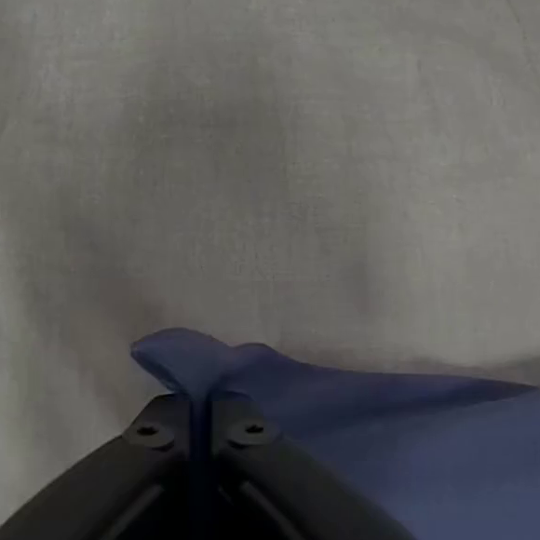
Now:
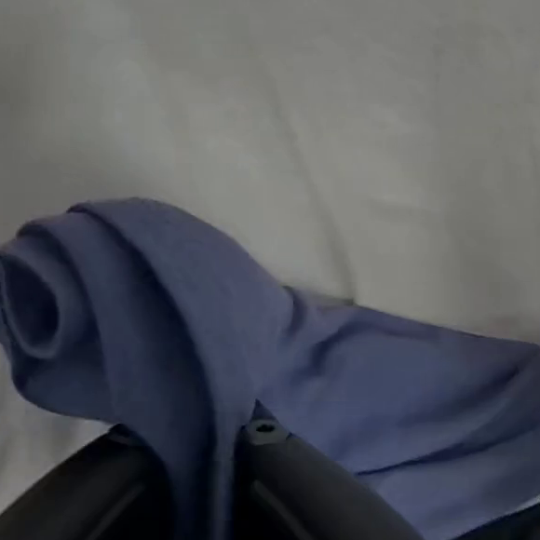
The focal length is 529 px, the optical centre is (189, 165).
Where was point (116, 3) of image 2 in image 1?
out of view
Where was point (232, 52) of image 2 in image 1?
out of view
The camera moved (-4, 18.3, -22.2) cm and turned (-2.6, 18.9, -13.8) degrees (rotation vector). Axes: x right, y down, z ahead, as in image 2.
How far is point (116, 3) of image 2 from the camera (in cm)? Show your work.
Match in image 1: out of view, so can't triangulate
Estimated depth ~ 31.1 cm
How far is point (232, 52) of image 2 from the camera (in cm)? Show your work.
Match in image 1: out of view, so can't triangulate
Estimated depth ~ 33.6 cm
